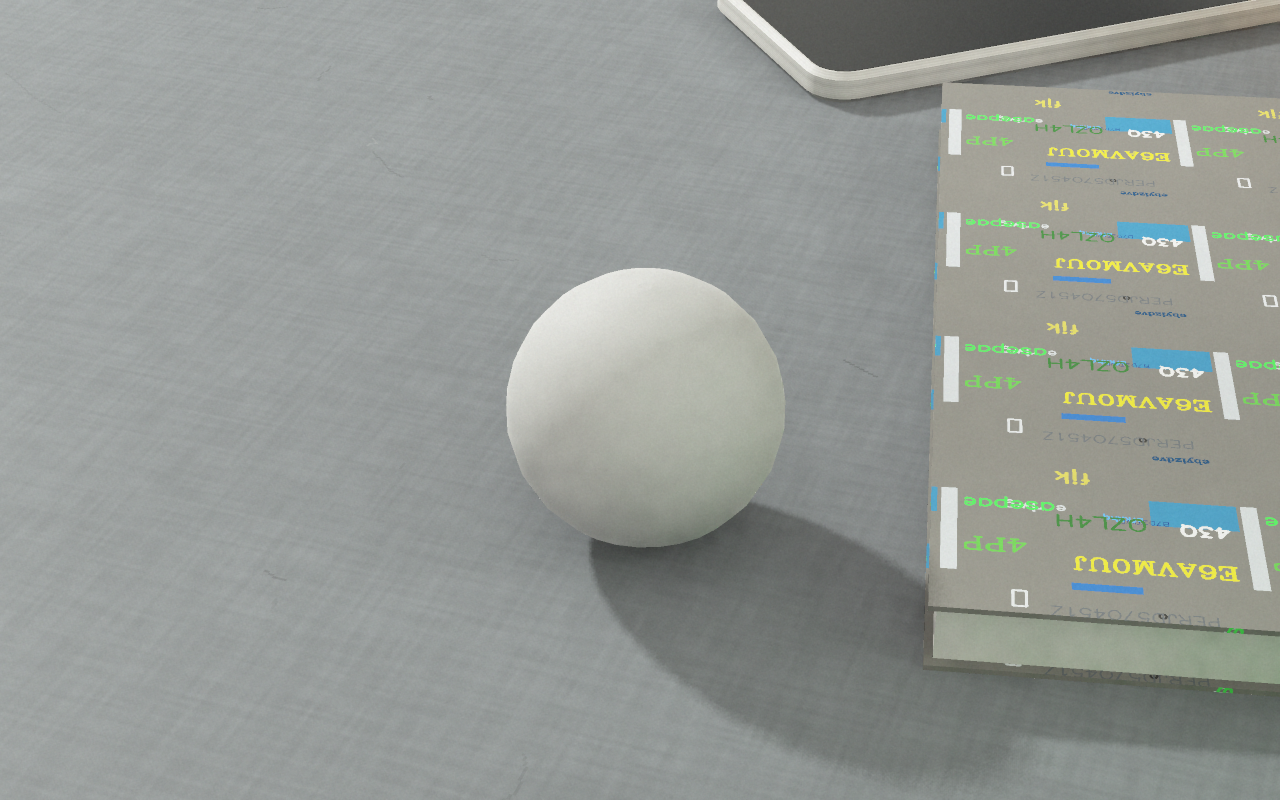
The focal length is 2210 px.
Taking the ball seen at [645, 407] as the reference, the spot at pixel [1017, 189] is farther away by 0.115 m.
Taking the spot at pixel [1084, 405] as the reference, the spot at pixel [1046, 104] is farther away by 0.106 m.
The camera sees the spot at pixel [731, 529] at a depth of 0.395 m.
